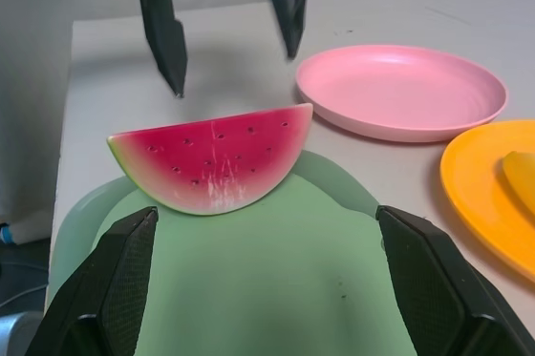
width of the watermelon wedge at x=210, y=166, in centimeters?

Approximately 6.3 centimeters.

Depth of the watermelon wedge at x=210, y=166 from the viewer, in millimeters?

Approximately 258 millimeters.

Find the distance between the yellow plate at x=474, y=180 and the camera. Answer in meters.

Approximately 0.267 meters.

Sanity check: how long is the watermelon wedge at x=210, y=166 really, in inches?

Approximately 4.7 inches.

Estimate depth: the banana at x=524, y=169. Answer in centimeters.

Approximately 26.0 centimeters.

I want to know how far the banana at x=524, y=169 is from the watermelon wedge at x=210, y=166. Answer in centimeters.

Approximately 21.9 centimeters.

